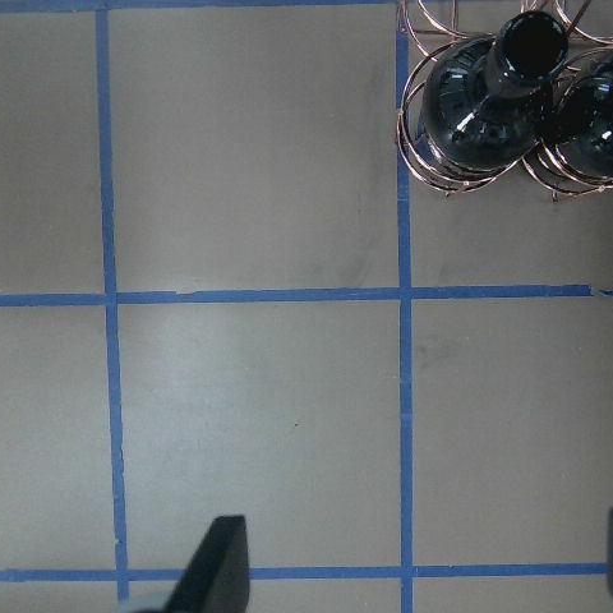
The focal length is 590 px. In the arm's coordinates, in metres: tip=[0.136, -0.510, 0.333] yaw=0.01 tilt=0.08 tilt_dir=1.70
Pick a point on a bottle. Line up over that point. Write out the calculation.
Bottle: pixel (494, 130)
Spot straight below the gripper: (399, 370)
Offset right in the picture ≈ 0.048 m
Offset up in the picture ≈ 0.147 m
Picture right, in the arm's axes = (cos(yaw), sin(yaw)) = (cos(0.01), sin(0.01)) = (1.000, 0.010)
Picture up, in the arm's axes = (-sin(yaw), cos(yaw)) = (-0.010, 1.000)
Move = offset right * picture right + offset up * picture up = 0.048 * (1.000, 0.010) + 0.147 * (-0.010, 1.000) = (0.047, 0.147) m
Goal = tip + move = (0.136, -0.510) + (0.047, 0.147) = (0.183, -0.363) m
Length of the move = sqrt(0.047^2 + 0.147^2) = 0.154 m
Lined up already (within 0.02 m)? 0.154 >= 0.02, so no
